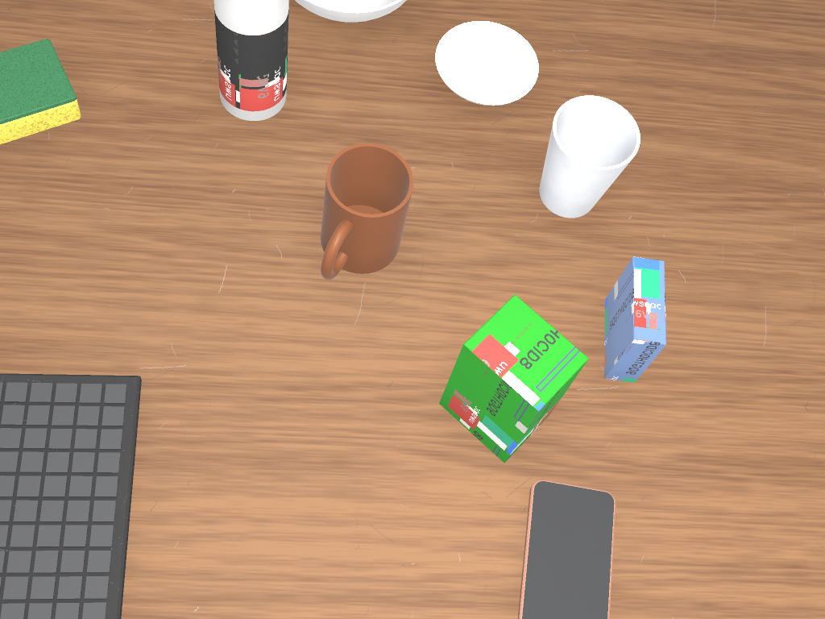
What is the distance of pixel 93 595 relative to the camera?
2.522ft

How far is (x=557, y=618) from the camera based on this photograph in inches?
31.97

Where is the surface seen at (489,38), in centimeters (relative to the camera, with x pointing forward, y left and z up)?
(105.3, -7.7, 27.1)

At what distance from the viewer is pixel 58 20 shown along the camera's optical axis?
101.0 cm

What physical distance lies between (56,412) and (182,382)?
101mm

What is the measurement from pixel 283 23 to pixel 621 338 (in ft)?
1.28

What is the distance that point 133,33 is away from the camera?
1015 mm

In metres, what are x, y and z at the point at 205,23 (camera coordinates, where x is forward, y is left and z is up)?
(1.030, 0.203, 0.280)

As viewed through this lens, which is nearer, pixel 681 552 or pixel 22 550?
pixel 22 550

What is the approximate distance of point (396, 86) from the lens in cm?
102.6

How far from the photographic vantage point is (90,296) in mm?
890

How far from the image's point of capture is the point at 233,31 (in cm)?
88.0

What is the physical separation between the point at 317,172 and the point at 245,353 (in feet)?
0.63

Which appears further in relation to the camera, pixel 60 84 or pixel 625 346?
pixel 60 84

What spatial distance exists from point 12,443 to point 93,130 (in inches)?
12.07

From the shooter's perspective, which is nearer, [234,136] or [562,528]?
[562,528]

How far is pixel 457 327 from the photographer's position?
920 mm
